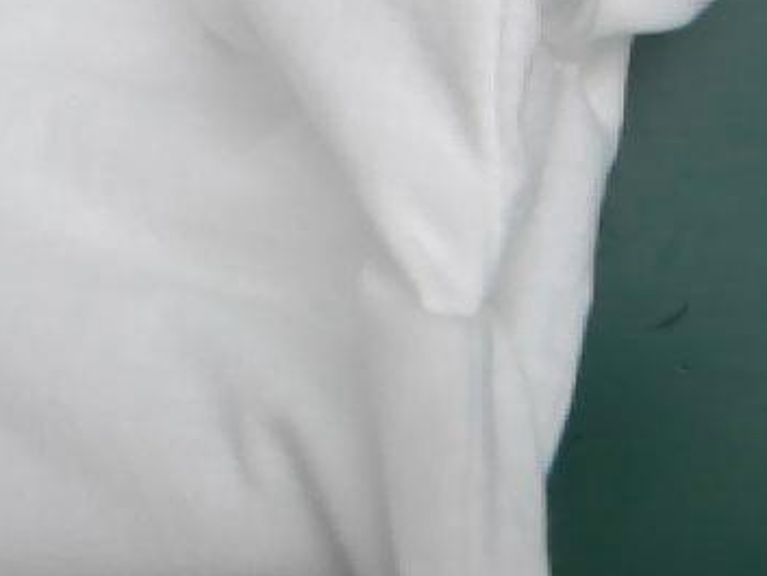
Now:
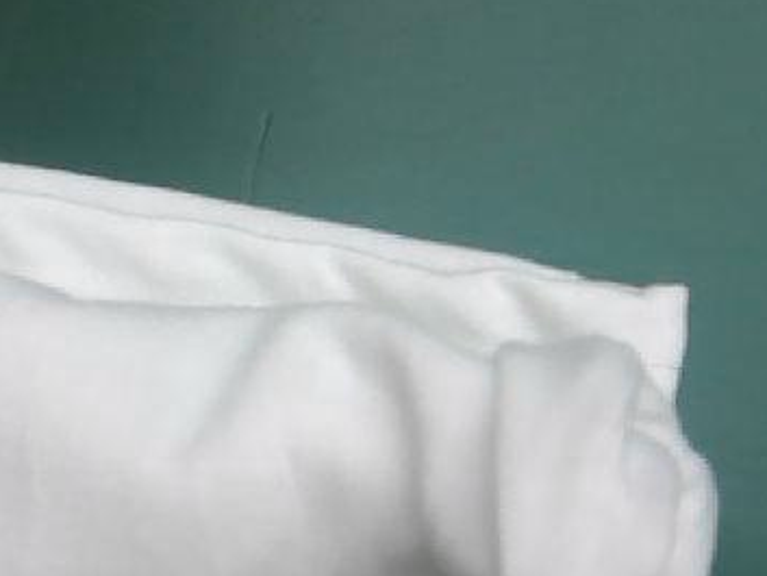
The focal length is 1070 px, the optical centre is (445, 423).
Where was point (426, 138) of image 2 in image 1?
out of view
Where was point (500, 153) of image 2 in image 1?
out of view
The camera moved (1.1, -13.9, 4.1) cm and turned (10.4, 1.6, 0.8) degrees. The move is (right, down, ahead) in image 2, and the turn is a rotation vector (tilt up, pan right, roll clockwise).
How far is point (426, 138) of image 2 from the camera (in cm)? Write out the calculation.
Match in image 1: out of view, so can't triangulate
Depth by eye ≈ 17.0 cm
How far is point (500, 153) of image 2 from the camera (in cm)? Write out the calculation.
Match in image 1: out of view, so can't triangulate
Depth by eye ≈ 17.0 cm
